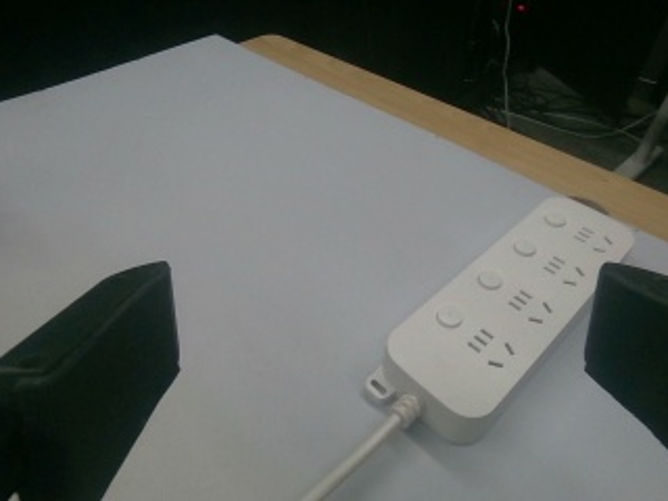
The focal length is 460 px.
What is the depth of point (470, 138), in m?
0.489
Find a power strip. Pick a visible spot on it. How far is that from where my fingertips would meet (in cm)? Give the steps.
Where the fingertips would meet: pixel (365, 276), depth ≈ 11.2 cm
Power strip: pixel (504, 314), depth ≈ 26.6 cm
Ahead = object depth − fingertip depth = 26.6 − 11.2 = 15.4 cm
Right of the fingertips ≈ 9.4 cm
Down from the fingertips ≈ 3.1 cm
Straight-line distance = √(ahead² + right² + down²) = √(15.4² + 9.4² + 3.1²) = 18.3 cm
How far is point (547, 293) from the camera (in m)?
0.277
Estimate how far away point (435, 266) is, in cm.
33.6
